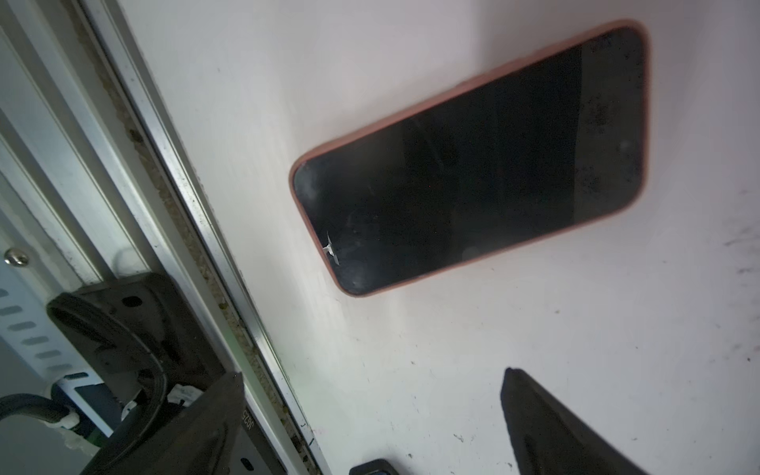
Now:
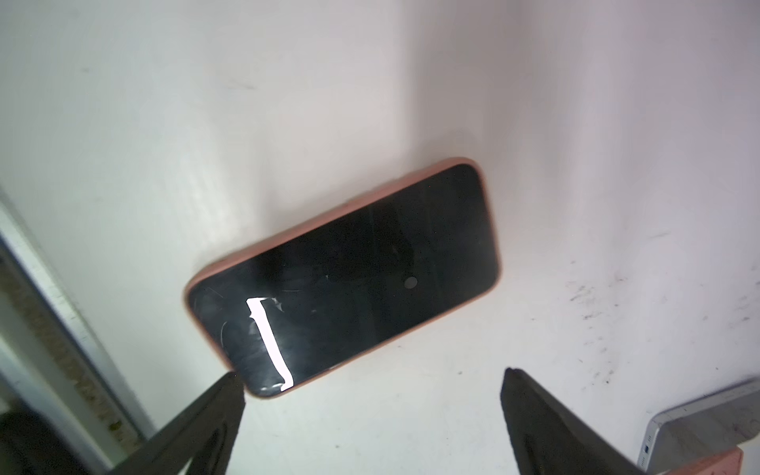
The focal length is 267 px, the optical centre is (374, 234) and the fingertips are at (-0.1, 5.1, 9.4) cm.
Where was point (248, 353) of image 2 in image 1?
[344, 246]
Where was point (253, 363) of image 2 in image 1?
[346, 257]
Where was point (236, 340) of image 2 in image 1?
[333, 230]
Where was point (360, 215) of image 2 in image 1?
[478, 96]
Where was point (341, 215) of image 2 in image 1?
[455, 95]
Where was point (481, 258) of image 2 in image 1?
[618, 168]
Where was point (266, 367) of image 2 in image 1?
[358, 263]
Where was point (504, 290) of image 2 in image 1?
[634, 219]
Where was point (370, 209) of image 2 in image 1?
[494, 86]
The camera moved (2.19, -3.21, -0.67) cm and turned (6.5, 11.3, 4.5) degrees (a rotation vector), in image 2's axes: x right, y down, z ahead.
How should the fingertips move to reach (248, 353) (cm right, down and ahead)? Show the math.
Same point in image 1: (344, 246)
Lens distortion: small, but non-square pixels can throw off triangulation
Estimated depth ~ 13.1 cm
Right of the camera ~ -6.2 cm
Down from the camera ~ 5.5 cm
From the fingertips = (right, down, depth) - fingertips = (-6.2, 5.5, 13.1) - (-0.1, 5.1, 9.4) = (-6.1, 0.4, 3.7) cm
Is that point where the fingertips would close? no
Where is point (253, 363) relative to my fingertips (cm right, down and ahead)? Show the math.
Same point in image 1: (346, 257)
Lens distortion: small, but non-square pixels can throw off triangulation
Estimated depth ~ 13.3 cm
Right of the camera ~ -6.1 cm
Down from the camera ~ 6.0 cm
From the fingertips = (right, down, depth) - fingertips = (-6.1, 6.0, 13.3) - (-0.1, 5.1, 9.4) = (-6.0, 0.9, 3.9) cm
Is that point where the fingertips would close? no
